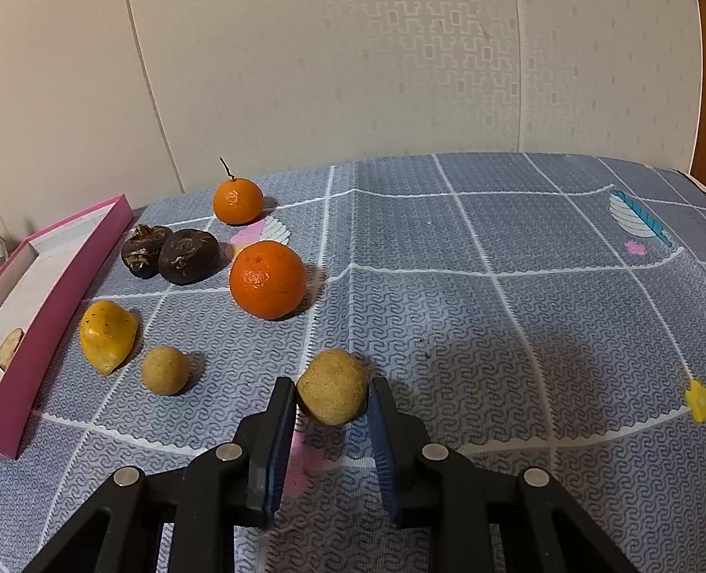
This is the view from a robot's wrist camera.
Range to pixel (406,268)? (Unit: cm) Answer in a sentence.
From the viewpoint of this photo, pixel (406,268) is 19.4 cm away.
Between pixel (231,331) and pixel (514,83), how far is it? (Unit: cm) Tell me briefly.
Straight-line distance, pixel (514,83) to pixel (231,331): 35.0 cm.
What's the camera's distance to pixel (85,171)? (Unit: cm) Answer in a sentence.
The distance from the camera to pixel (85,171) is 31.9 cm.
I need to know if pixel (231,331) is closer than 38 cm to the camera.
yep
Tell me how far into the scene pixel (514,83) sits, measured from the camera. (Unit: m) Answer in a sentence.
From where the picture was taken, pixel (514,83) is about 0.283 m away.
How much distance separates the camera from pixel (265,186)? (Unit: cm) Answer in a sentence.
Pixel (265,186) sits 32.0 cm from the camera.
